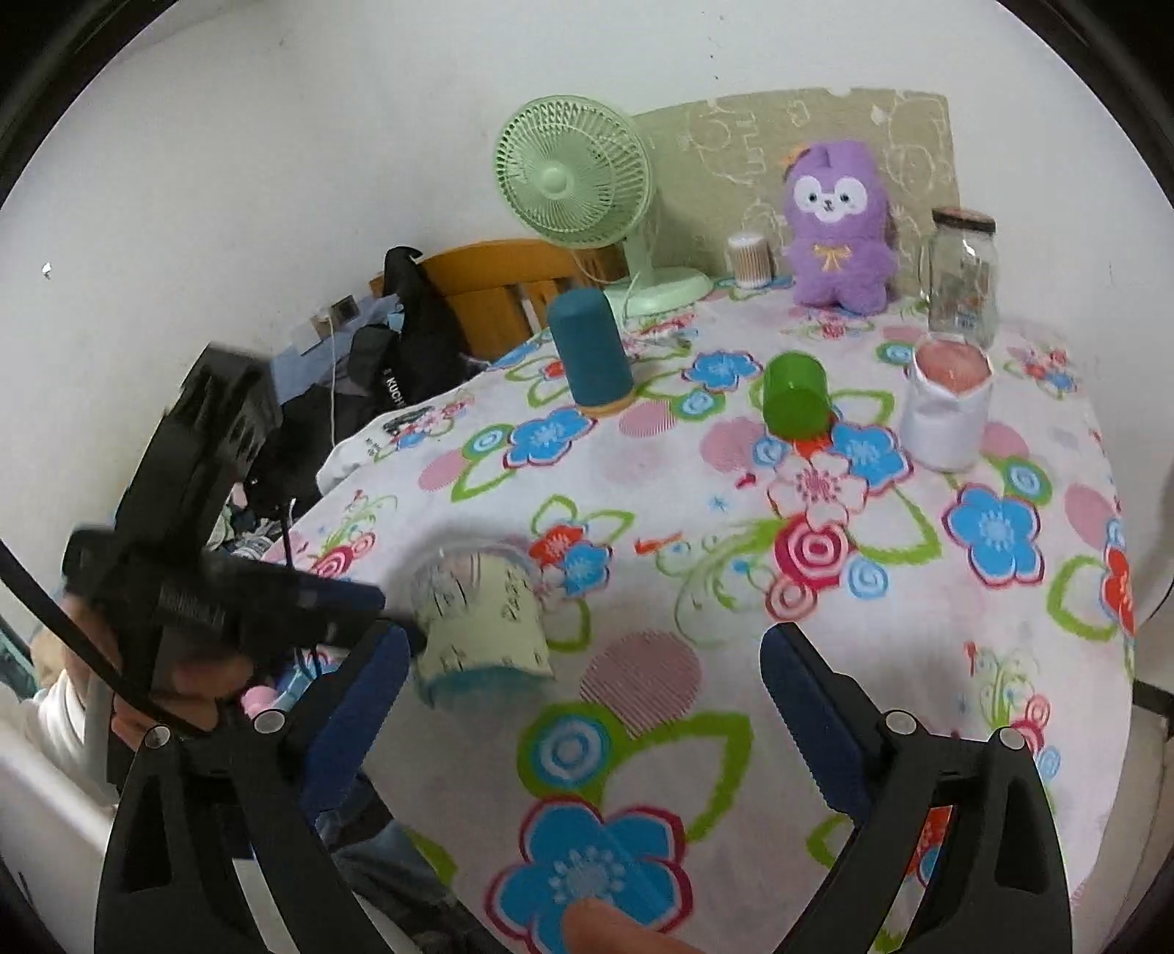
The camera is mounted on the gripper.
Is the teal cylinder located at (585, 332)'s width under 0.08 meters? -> Yes
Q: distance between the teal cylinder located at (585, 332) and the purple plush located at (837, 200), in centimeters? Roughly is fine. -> Around 35 centimeters
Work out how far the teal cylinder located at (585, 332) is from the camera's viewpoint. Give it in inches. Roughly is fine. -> Around 14 inches
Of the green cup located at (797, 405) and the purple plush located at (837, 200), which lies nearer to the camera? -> The green cup
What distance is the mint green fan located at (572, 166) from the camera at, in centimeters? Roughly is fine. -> Around 42 centimeters
